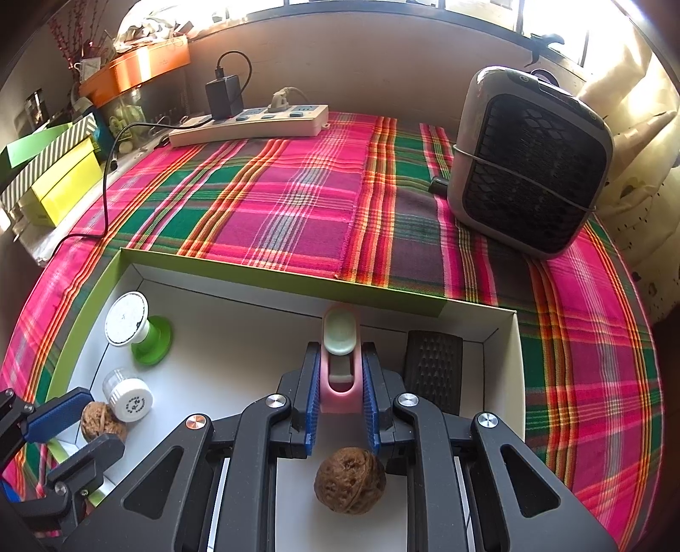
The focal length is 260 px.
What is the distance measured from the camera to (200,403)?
0.11m

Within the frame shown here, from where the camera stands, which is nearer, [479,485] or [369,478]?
[479,485]

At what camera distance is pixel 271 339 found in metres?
0.13

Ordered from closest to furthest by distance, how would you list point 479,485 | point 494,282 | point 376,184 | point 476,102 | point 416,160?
point 479,485, point 476,102, point 494,282, point 376,184, point 416,160

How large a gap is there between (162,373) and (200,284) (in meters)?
0.06

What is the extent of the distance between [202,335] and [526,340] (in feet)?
0.65

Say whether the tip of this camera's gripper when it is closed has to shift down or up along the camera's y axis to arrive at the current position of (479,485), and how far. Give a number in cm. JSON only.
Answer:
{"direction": "down", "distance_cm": 1.8}

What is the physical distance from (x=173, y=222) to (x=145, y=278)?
0.221 feet

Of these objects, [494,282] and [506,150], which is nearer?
[506,150]

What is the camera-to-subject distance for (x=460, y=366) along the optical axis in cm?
10.2

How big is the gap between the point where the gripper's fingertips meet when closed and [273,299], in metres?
0.05

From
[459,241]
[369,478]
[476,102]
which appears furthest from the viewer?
[459,241]

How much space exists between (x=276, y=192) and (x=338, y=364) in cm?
16.7

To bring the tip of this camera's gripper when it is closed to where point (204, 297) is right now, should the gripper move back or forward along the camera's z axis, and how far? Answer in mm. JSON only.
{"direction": "forward", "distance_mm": 19}

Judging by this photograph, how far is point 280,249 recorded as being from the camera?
174mm

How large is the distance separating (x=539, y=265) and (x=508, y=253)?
33 mm

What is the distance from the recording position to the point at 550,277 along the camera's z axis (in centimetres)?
16.0

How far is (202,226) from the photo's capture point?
191 millimetres

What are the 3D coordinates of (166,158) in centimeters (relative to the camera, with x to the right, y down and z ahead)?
(-26.0, -19.3, 30.0)

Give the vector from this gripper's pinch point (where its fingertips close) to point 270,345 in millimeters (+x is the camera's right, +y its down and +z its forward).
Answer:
(-36, -5, 3)

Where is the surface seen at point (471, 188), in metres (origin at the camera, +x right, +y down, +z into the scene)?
(0.093, -0.067, 0.156)

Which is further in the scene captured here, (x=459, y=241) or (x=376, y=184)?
(x=376, y=184)

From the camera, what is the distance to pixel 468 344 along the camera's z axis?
0.422 ft

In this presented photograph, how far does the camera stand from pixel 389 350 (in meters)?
0.13

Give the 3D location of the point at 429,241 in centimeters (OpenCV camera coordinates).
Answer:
(6.7, -3.2, 18.1)

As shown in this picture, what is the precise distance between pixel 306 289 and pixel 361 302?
2.6 centimetres

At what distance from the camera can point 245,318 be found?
14.1cm
